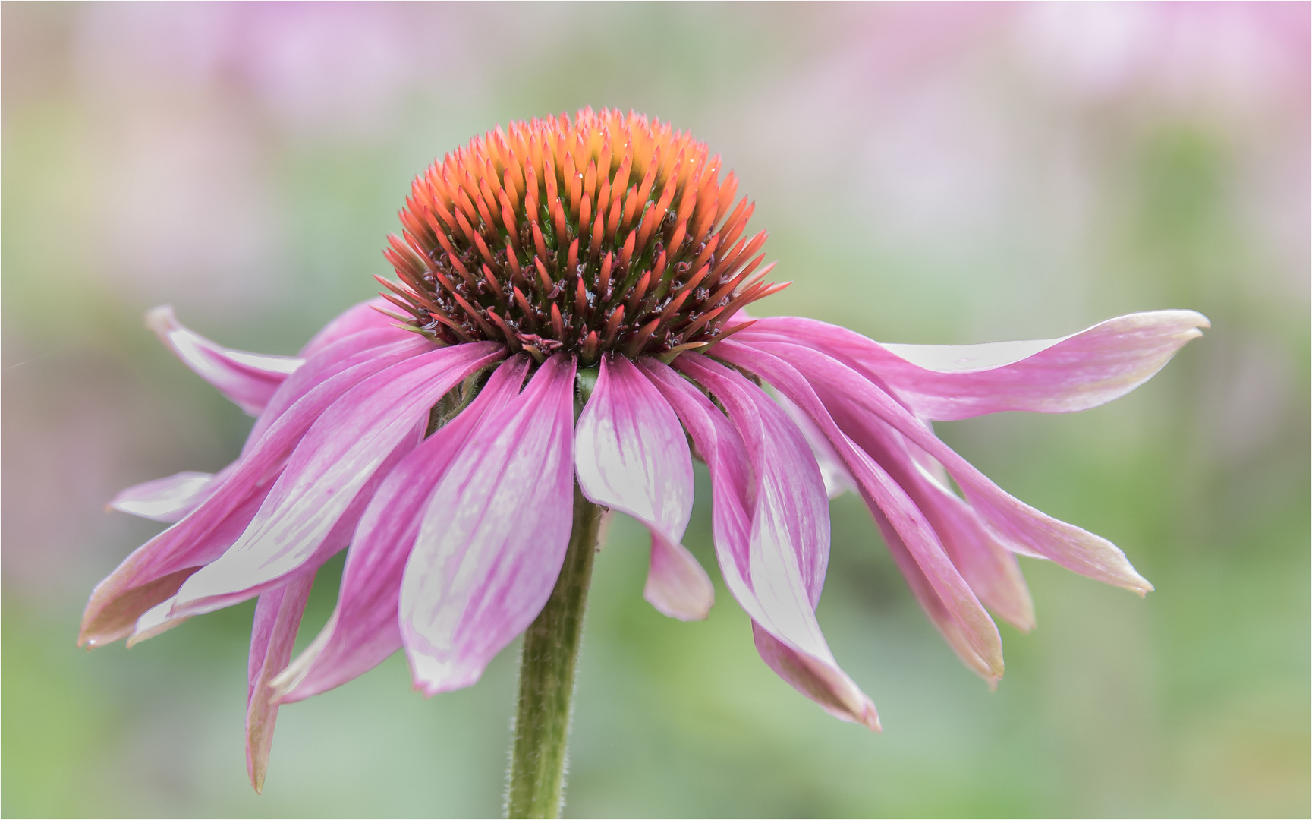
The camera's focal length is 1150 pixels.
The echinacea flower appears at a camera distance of 87 millimeters.
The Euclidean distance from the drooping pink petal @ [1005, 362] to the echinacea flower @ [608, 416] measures 34 millimeters.
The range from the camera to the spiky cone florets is 97 millimeters.
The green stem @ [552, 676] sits 93 millimeters from the camera.
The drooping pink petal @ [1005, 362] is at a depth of 95 millimeters.
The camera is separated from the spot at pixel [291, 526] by 84 millimeters.
